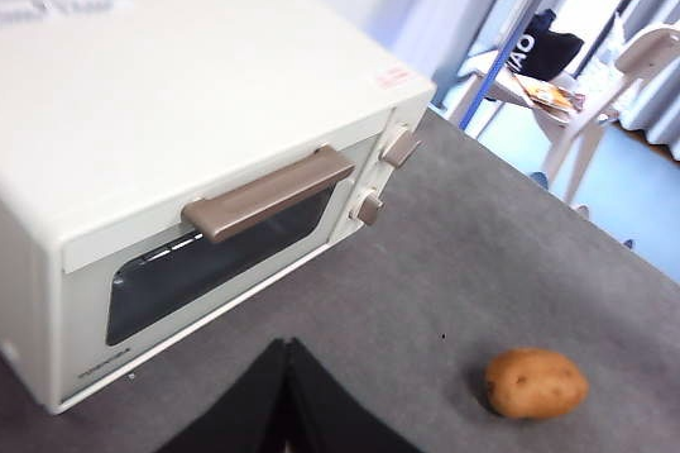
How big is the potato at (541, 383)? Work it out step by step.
Physical size ≈ 9.1 cm
Edge pixels: (487, 383), (588, 383)
Size in pixels = 588 - 487 = 101 px
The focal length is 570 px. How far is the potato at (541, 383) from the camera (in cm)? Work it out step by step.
Distance from the camera = focal length · physical size / size in pixels = 570 · 9.1 / 101 = 51.4 cm
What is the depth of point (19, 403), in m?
0.419
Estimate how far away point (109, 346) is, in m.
0.387
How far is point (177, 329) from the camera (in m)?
0.452
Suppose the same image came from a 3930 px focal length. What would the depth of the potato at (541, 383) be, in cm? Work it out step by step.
Distance from the camera = focal length · physical size / size in pixels = 3930 · 9.1 / 101 = 354.1 cm
